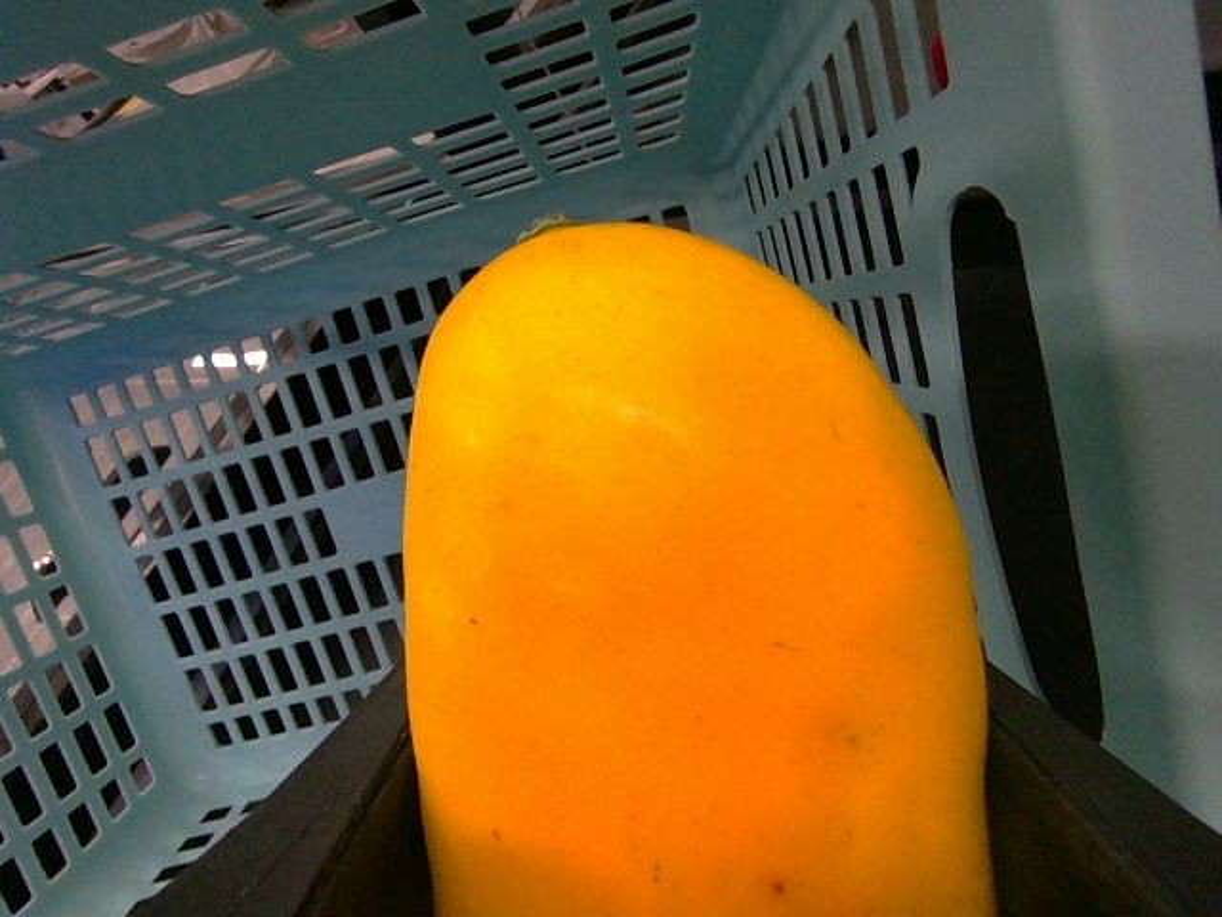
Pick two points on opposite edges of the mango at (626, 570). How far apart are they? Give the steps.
Actual size ≈ 5.4 cm
Edge pixels: (405, 570), (970, 570)
Size in pixels = 970 − 405 = 565 px
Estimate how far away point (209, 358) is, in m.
0.303
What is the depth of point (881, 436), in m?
0.069
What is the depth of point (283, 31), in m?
0.139
